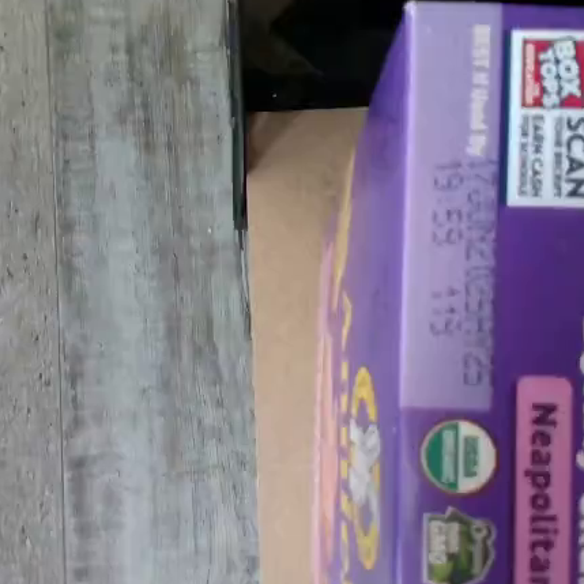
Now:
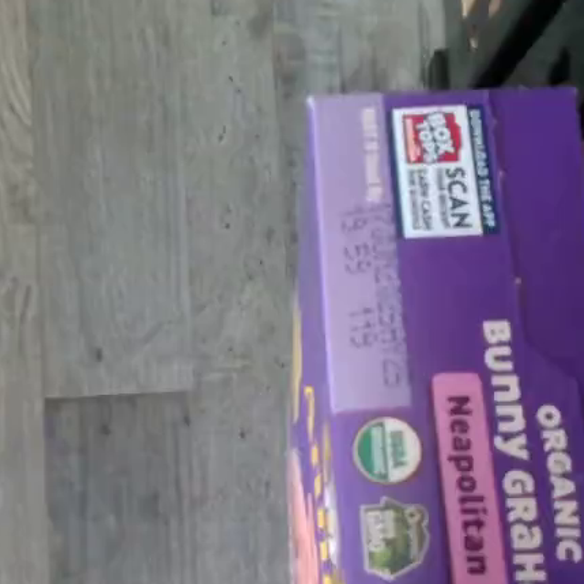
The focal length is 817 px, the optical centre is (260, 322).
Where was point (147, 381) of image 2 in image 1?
out of view
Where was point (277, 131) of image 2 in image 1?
[47, 97]
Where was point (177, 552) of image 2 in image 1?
out of view
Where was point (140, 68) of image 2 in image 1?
out of view
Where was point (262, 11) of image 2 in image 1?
out of view
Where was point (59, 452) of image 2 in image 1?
out of view
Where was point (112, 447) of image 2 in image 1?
out of view
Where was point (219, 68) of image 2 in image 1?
out of view
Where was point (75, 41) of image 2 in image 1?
out of view
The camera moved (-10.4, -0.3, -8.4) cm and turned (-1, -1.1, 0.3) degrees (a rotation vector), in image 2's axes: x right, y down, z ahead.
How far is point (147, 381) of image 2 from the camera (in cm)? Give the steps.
Same point in image 1: out of view, so can't triangulate
Estimated depth ≈ 46.5 cm
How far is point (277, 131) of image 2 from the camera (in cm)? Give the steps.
Same point in image 1: (47, 97)
Lens distortion: small
With the camera's turn undone = (47, 97) rotated by (1, 1.1, -0.3) degrees = (61, 84)
Disparity in x = 61 - 277 = -216 px
Pixels from centre = 61 - 260 = -199 px
Depth = (focal length * move right - pixels from centre * move ahead) / disparity = (817 * (-10.4) - (-199) * (-8.4)) / (-216) = (-8496.8 - 1671.6) / (-216) = -10168.4 / (-216) = 47.1 cm
